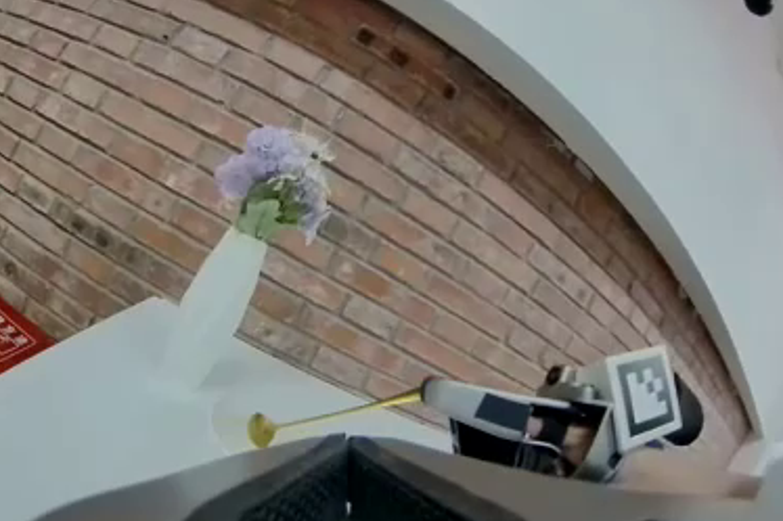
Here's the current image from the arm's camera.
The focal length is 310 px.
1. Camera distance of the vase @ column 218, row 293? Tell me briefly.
The z-distance from the camera to the vase @ column 218, row 293 is 34.5 cm.
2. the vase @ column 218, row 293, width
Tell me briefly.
The physical width of the vase @ column 218, row 293 comes out to 7.5 cm.
